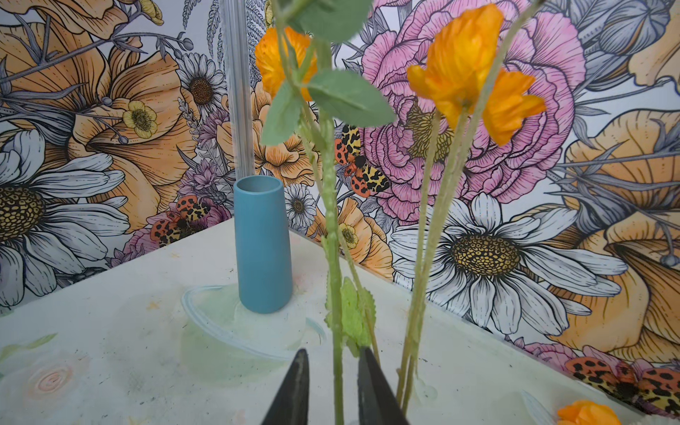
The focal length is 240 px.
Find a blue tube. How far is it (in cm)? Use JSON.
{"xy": [260, 222], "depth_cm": 34.2}
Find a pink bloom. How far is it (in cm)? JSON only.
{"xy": [504, 171], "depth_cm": 37.4}
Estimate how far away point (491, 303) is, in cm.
45.1
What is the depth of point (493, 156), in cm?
37.5
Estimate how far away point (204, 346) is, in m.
0.364
